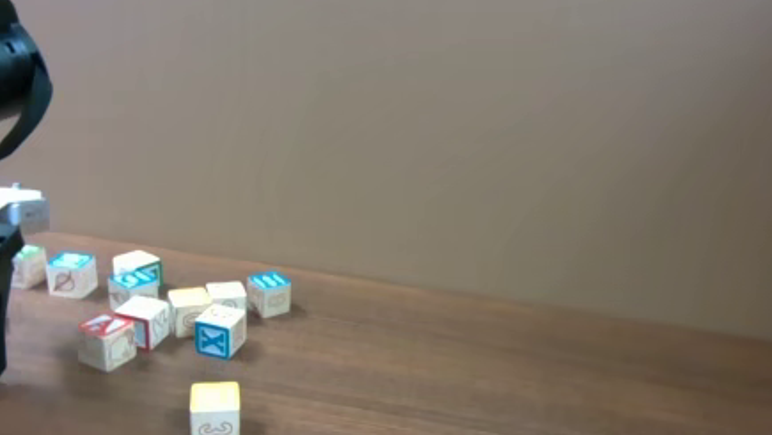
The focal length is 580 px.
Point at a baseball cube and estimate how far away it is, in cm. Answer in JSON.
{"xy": [189, 299], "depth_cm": 48.0}
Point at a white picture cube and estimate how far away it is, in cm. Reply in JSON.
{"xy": [144, 311], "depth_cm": 45.0}
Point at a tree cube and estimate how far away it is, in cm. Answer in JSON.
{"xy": [215, 396], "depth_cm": 36.7}
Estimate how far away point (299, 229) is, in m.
0.63
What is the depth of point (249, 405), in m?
0.41
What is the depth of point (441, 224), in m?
0.62
